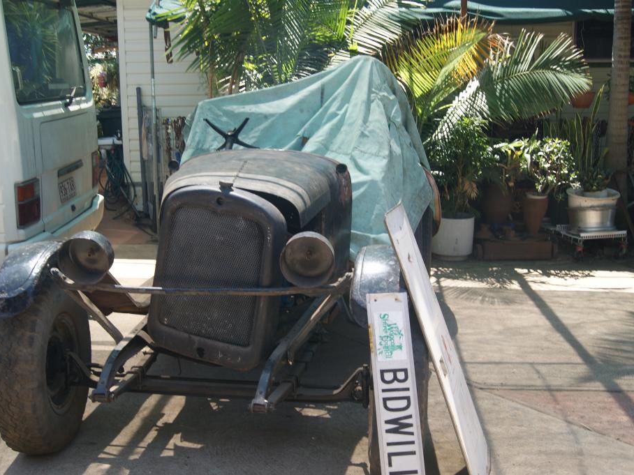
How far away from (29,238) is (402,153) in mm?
2651

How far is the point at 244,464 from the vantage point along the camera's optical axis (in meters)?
3.85

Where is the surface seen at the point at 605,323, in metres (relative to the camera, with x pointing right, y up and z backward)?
(2.29, -0.68, -6.15)

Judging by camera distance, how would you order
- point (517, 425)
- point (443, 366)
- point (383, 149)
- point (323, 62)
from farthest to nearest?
point (323, 62)
point (383, 149)
point (517, 425)
point (443, 366)

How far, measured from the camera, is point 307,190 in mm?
4043

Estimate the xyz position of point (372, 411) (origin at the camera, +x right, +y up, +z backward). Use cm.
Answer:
(25, -77, -342)

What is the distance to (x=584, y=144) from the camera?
8566 mm

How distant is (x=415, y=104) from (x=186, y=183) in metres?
4.52

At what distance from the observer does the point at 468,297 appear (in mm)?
6833

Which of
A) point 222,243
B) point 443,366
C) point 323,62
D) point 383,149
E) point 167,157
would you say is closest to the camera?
point 443,366

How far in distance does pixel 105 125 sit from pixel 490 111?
28.4 feet

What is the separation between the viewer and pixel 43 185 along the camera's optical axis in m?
5.30

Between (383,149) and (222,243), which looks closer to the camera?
(222,243)

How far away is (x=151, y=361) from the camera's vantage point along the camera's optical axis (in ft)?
13.2

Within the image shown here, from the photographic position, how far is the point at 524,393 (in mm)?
4813

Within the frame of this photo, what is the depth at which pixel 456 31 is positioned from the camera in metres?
7.87

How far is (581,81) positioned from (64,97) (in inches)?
198

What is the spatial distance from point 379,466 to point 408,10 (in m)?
6.27

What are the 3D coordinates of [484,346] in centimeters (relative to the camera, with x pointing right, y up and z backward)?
(122, -79, -563)

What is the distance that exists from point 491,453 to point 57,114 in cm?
377

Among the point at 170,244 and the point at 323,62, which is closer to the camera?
the point at 170,244

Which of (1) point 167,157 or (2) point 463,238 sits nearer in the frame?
(2) point 463,238

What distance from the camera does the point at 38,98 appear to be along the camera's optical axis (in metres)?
5.42
